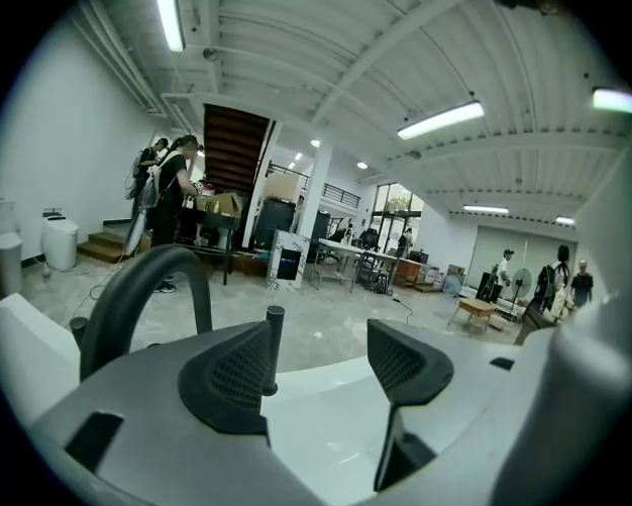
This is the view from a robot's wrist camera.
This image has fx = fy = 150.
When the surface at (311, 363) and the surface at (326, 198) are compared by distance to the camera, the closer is the surface at (311, 363).
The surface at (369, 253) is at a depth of three hundred centimetres.
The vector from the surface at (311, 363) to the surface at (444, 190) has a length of four hundred eighty-six centimetres.
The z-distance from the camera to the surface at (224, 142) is two hundred fifty-four centimetres.
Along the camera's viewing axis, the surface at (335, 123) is two hundred twenty-five centimetres out.
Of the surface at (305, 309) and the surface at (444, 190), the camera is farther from the surface at (444, 190).
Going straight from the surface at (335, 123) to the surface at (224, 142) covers two hundred thirty-two centimetres.
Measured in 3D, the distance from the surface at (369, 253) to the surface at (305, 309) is one hundred eighty-five centimetres.
